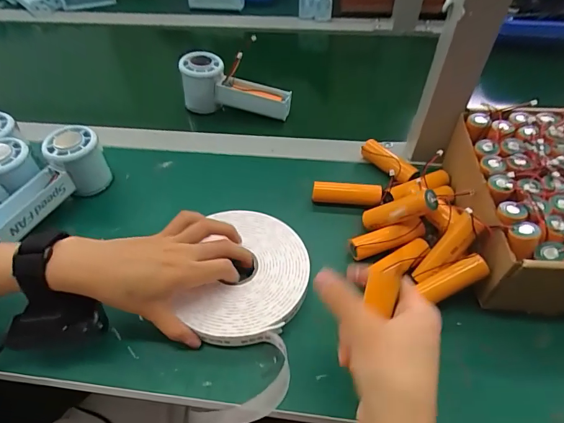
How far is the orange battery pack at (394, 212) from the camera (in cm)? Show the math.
Endpoints: (362, 222), (436, 199)
True size ≈ 7.4 cm
Size in pixels = √((436 − 362)² + (222 − 199)²) = 77 px
Focal length ≈ 390 px
Distance = focal length × true size / size in pixels = 390 × 7.4 / 77 = 37.5 cm
